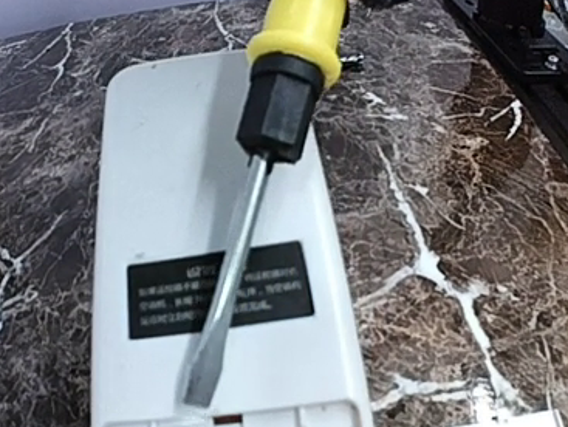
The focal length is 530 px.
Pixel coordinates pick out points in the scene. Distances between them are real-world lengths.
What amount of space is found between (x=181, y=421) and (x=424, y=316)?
15.9cm

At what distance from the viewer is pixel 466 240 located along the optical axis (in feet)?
0.852

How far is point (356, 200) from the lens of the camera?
28.9 cm

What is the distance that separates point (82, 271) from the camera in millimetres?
261

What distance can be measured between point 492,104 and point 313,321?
30.9 centimetres

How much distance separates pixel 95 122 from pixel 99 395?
0.316 m

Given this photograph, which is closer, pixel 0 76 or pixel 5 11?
pixel 0 76

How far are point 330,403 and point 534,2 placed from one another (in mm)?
436

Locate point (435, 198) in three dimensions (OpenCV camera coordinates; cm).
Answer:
(8.4, -0.8, 28.5)

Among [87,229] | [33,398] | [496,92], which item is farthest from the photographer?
[496,92]

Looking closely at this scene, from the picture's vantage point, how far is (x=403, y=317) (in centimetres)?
22.8

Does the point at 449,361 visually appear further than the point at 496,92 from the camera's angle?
No

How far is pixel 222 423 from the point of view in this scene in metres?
0.092

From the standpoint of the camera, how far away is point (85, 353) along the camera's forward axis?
221mm

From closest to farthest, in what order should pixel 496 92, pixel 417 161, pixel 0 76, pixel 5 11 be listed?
pixel 417 161 < pixel 496 92 < pixel 0 76 < pixel 5 11

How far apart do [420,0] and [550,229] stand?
34.9 centimetres

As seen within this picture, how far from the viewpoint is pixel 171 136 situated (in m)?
0.125

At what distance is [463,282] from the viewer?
9.48 inches

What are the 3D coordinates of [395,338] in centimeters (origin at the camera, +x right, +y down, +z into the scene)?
(4.8, 5.3, 22.0)

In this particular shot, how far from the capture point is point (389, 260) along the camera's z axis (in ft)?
0.832

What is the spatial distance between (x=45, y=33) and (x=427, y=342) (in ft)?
1.761

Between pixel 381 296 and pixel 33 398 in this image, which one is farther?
pixel 381 296

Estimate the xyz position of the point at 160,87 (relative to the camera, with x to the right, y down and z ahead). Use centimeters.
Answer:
(-3.2, -3.3, 13.5)
